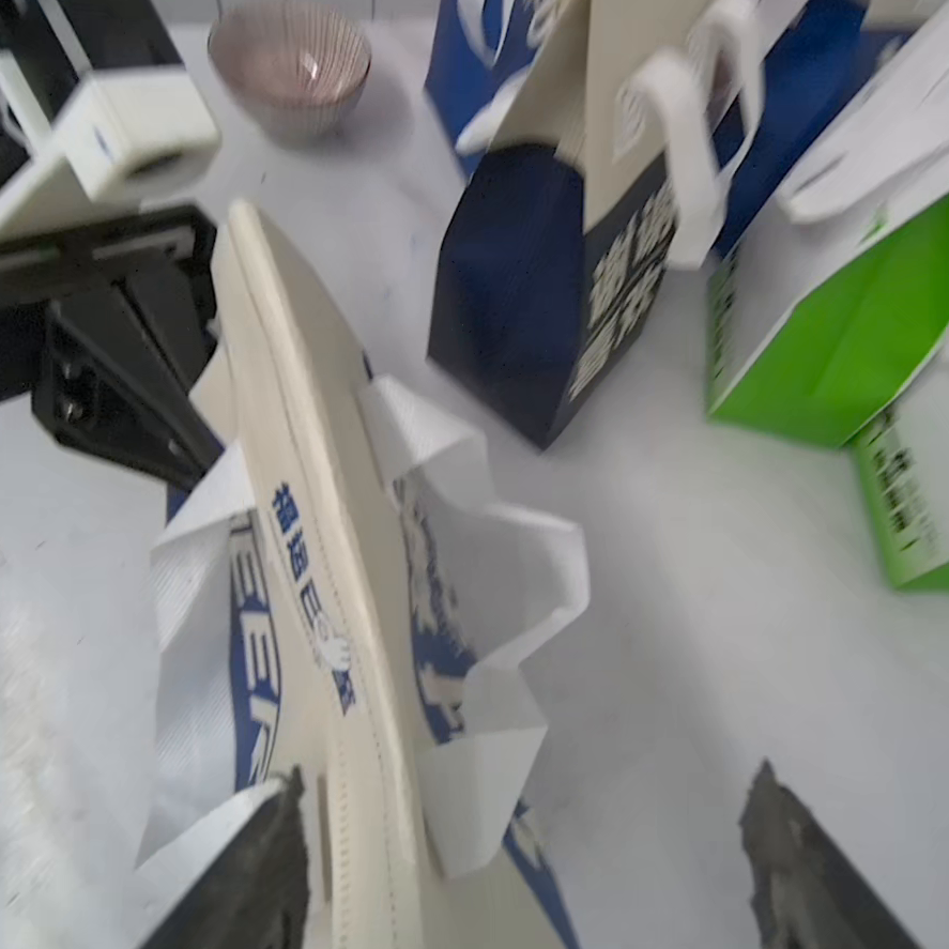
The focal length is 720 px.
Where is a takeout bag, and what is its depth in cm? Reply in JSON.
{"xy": [591, 200], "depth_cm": 31.0}
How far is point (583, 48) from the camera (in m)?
0.28
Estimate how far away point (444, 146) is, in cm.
59.2
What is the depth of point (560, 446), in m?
0.48
